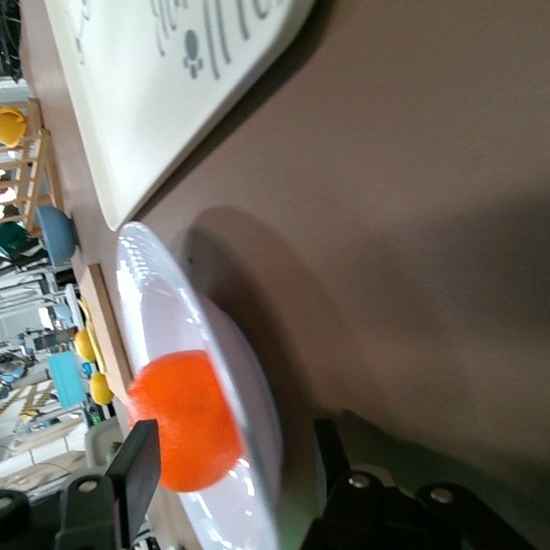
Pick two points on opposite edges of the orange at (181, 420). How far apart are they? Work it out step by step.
Actual size ≈ 6.4 cm
Edge pixels: (157, 359), (208, 486)
Apparent size = √((208 - 157)² + (486 - 359)²) = 137 px
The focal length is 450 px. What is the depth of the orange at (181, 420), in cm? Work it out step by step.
Depth = focal length × actual size / apparent size = 450 × 6.4 / 137 = 21.0 cm
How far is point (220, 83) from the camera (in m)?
0.174
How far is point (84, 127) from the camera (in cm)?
42.2
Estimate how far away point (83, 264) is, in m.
0.934
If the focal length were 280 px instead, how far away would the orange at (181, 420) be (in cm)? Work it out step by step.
Depth = focal length × actual size / apparent size = 280 × 6.4 / 137 = 13.1 cm
